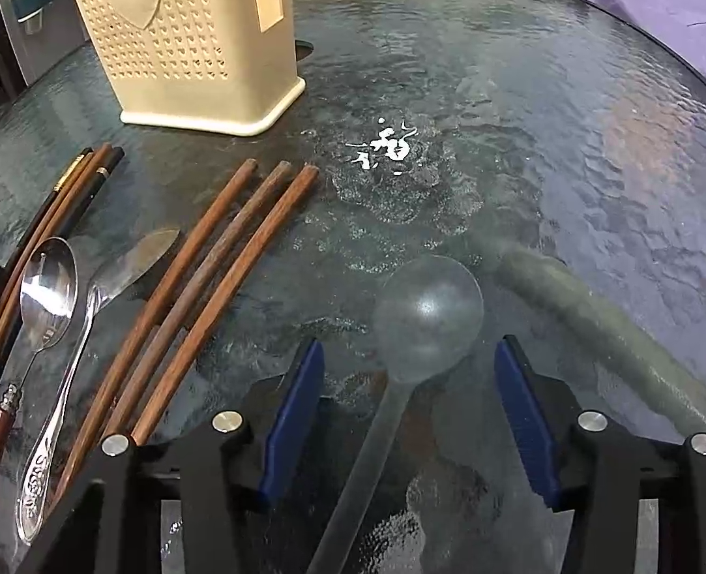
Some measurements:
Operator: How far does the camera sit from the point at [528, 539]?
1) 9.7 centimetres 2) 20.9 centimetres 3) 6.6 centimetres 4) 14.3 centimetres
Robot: 1
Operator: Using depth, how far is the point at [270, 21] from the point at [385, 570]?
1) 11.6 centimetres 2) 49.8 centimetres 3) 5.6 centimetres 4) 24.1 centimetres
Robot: 4
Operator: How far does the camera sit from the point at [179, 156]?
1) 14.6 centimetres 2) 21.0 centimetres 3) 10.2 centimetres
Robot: 2
